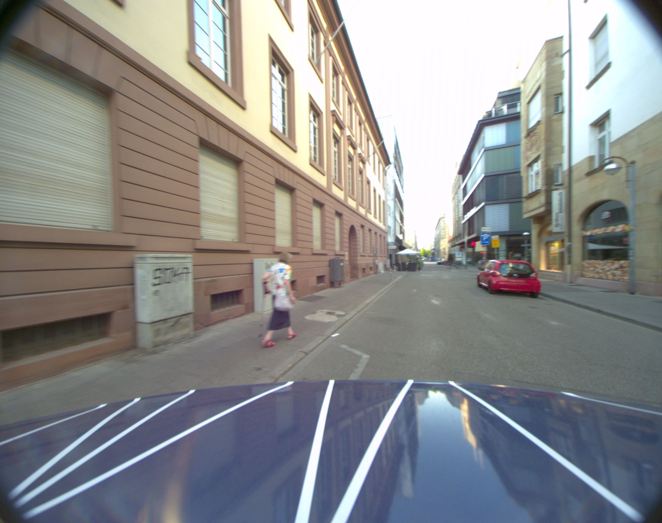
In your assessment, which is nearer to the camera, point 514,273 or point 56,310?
point 56,310

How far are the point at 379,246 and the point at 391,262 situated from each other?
11.2m

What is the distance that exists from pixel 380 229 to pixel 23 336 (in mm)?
24600

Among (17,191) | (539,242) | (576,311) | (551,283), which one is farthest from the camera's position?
(539,242)

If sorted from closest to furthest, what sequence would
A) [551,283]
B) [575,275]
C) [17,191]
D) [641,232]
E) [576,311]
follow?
[17,191] < [576,311] < [641,232] < [575,275] < [551,283]

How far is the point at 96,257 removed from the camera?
331cm

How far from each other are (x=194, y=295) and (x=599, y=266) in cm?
1550

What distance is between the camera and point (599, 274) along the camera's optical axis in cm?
1011

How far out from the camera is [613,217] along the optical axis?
441 inches

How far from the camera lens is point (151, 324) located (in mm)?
3654

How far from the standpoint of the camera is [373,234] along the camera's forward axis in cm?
2137

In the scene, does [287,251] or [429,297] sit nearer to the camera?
[287,251]

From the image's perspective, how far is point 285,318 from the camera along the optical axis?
4.01 meters

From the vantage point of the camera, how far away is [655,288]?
7534 millimetres

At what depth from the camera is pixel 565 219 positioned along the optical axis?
12.1 m

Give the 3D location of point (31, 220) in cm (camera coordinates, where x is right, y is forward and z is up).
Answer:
(-377, 291, 55)

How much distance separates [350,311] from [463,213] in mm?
42137

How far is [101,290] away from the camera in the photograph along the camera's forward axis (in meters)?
3.37

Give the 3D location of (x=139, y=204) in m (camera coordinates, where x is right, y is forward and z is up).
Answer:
(-3.18, 3.83, 0.99)

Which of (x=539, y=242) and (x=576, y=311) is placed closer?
(x=576, y=311)

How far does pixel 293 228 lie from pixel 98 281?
577cm

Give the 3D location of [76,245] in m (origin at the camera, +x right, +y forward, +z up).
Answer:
(-3.39, 3.08, 0.25)

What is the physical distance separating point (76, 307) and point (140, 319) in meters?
0.70
